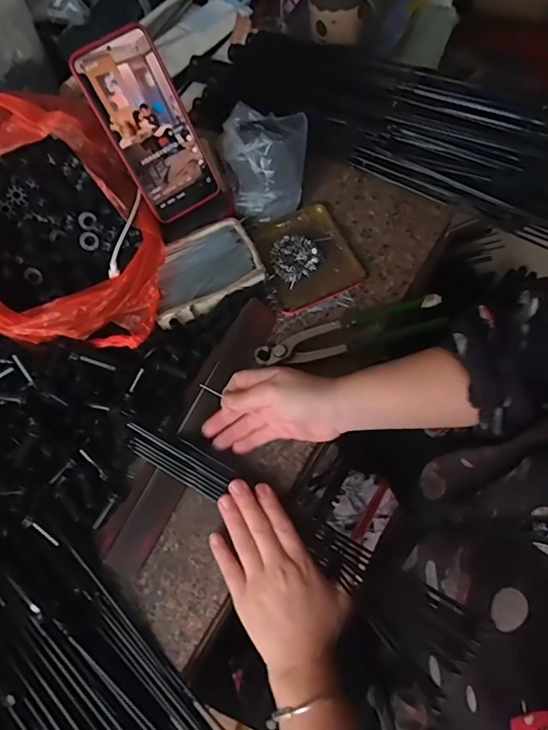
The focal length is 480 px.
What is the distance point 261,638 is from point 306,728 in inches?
2.78

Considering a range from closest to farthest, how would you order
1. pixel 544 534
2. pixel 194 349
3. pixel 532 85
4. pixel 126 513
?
pixel 544 534
pixel 126 513
pixel 194 349
pixel 532 85

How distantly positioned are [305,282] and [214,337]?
0.119 metres

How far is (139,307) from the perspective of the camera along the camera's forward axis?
1.641ft

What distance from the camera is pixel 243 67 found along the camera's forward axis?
0.583m

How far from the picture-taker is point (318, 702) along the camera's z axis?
0.355 metres

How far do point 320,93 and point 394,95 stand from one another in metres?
0.085

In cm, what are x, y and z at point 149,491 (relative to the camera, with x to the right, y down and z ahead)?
(-11.9, 12.1, 45.8)

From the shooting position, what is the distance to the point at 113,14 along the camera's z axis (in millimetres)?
629

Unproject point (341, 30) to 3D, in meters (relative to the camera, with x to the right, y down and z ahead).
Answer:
(0.097, -0.479, 0.688)

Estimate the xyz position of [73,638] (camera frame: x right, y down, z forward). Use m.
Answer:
(-0.167, 0.228, 0.400)

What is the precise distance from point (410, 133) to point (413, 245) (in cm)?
12.4

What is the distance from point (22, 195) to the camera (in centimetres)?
51.5

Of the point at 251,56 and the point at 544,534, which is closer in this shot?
the point at 544,534

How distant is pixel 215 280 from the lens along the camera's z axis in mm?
522

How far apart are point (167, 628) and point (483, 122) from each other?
0.597m

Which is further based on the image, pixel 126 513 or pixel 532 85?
pixel 532 85

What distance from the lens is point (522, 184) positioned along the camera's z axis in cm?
50.2

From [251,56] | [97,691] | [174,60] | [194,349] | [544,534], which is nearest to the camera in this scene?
[544,534]

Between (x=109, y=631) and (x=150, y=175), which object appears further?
(x=150, y=175)

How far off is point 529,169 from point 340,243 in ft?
0.666

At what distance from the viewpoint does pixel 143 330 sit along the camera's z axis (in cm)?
47.8

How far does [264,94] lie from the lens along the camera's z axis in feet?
1.938
